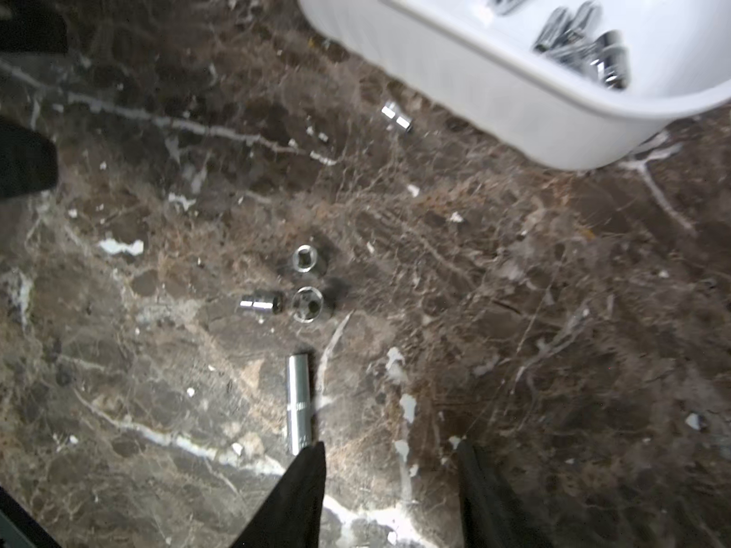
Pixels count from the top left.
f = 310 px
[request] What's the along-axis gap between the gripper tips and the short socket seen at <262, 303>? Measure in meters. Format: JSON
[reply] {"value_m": 0.078}
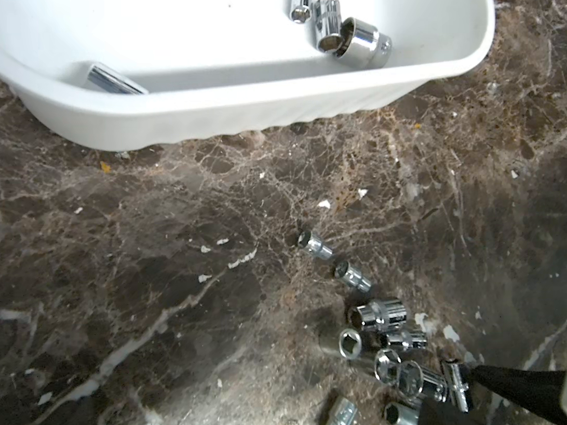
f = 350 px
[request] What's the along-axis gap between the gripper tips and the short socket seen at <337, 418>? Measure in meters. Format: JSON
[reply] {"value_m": 0.048}
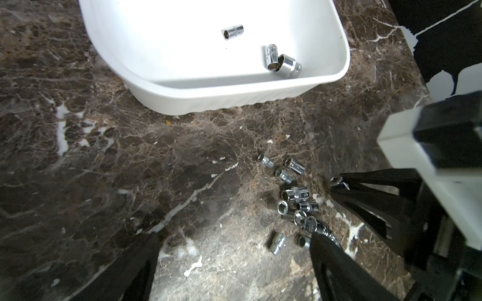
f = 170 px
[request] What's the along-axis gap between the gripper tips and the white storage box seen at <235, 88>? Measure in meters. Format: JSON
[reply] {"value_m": 0.068}
